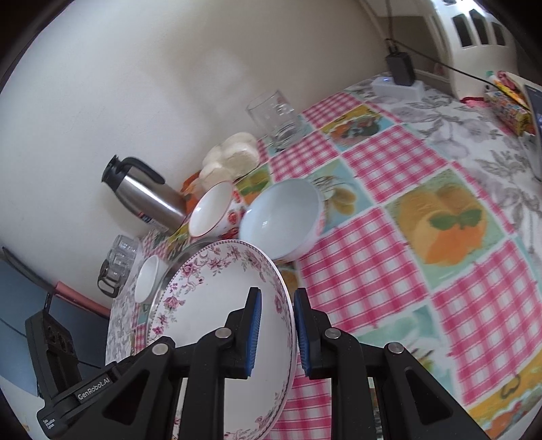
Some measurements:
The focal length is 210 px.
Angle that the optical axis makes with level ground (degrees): 40
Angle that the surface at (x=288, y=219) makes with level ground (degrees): 11
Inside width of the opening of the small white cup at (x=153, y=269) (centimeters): 10.7
